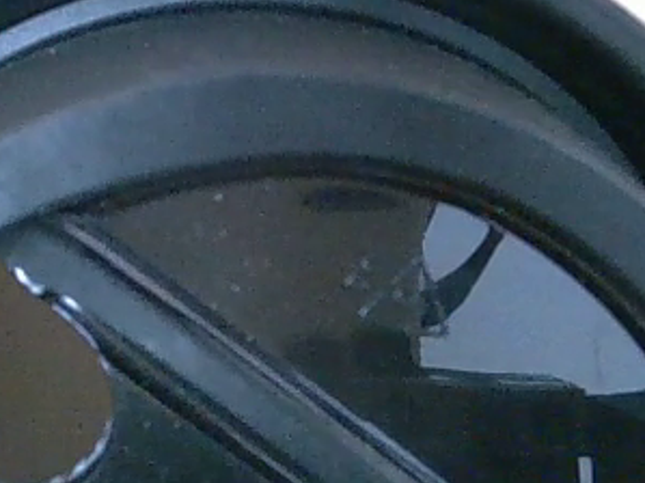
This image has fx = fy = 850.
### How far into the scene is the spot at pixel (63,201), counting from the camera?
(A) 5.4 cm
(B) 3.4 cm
(A) 5.4 cm

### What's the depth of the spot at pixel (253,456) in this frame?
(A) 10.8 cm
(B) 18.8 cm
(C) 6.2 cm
(C) 6.2 cm

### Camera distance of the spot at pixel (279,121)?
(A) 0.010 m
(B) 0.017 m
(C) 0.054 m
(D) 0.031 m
(C) 0.054 m

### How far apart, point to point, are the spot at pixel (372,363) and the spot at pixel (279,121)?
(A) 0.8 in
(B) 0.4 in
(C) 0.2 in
(A) 0.8 in

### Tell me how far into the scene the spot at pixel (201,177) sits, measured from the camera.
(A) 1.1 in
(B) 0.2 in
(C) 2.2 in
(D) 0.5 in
(C) 2.2 in

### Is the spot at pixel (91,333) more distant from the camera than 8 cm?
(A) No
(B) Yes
(A) No

